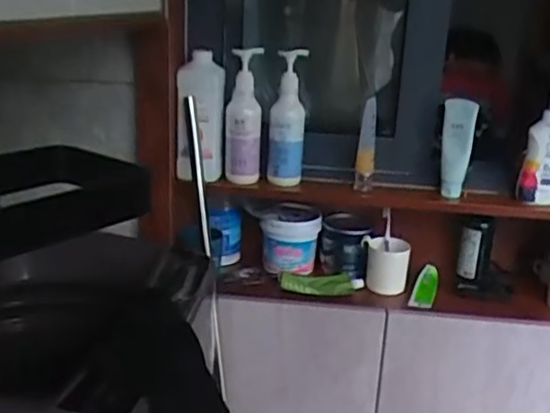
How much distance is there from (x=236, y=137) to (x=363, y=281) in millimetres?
389

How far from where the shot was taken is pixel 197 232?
1265 mm

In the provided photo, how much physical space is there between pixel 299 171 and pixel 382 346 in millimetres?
368

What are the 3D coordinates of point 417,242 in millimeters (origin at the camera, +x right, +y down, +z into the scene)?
(300, 77, 1333)

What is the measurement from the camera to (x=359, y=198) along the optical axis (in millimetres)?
1207

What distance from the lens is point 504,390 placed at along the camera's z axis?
122.9 cm

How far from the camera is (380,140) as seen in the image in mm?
1212

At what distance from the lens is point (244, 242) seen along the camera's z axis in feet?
4.544

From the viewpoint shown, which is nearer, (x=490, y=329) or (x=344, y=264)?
(x=490, y=329)

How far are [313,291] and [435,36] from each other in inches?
21.45

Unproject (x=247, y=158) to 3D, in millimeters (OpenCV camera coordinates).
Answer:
(-50, -87, 1162)

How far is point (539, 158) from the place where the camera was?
1120mm

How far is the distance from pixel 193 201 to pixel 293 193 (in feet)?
0.634

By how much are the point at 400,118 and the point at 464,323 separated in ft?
1.328

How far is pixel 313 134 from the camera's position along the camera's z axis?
1213 mm

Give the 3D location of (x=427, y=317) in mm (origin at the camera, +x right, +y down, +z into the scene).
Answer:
(282, 205, 1169)

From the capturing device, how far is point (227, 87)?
122.2cm

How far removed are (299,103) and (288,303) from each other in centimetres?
37.6

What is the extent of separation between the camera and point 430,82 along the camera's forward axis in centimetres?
125.0

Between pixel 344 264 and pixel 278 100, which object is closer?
pixel 278 100
